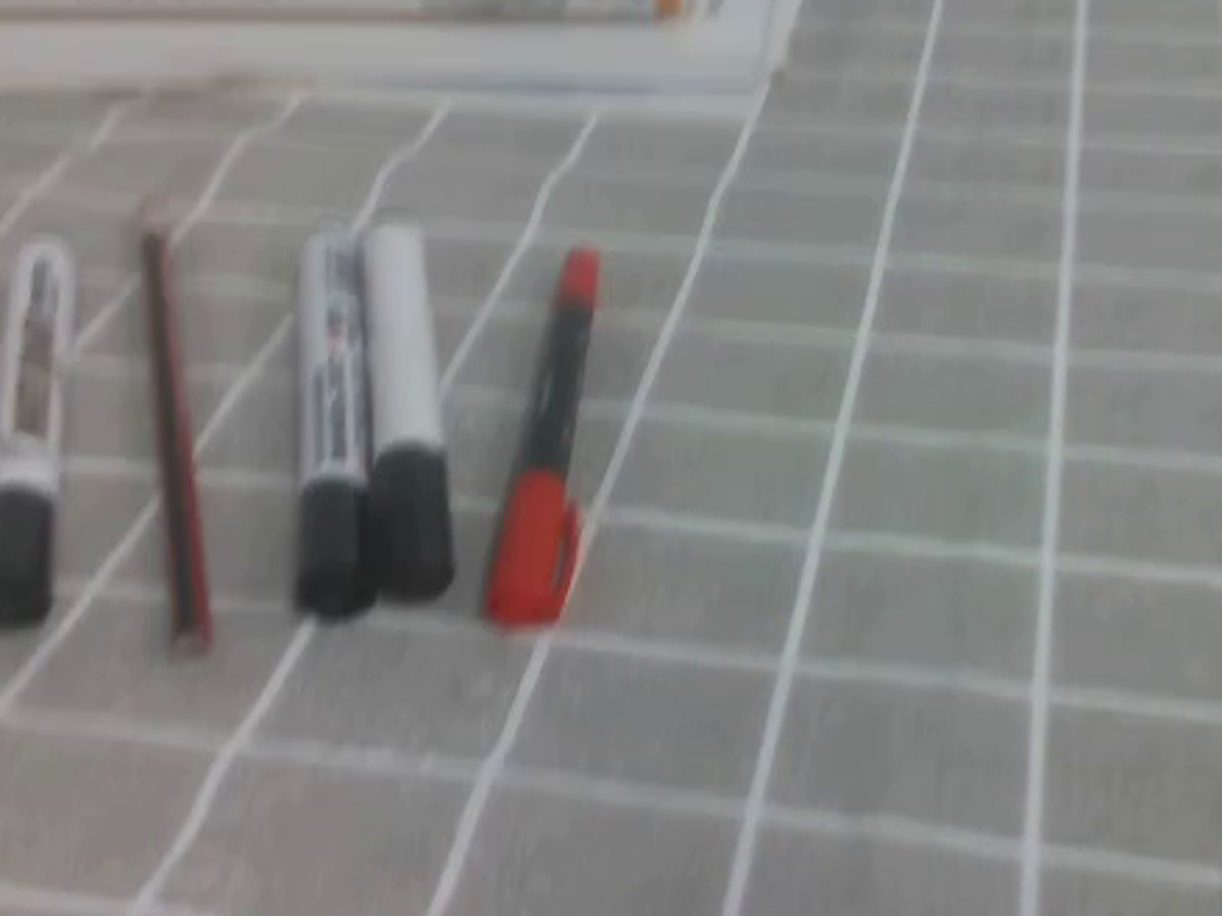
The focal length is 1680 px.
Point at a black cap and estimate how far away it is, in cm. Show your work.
Location: (410, 508)
Endpoints: (368, 522), (449, 522)
Size in the image = 449 − 368 = 81 px
True size ≈ 1.7 cm
Distance = focal length × true size ÷ size in the image = 1680 × 1.7 ÷ 81 = 35.3 cm
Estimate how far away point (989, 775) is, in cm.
30.1
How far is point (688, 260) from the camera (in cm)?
44.8
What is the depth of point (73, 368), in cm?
41.3
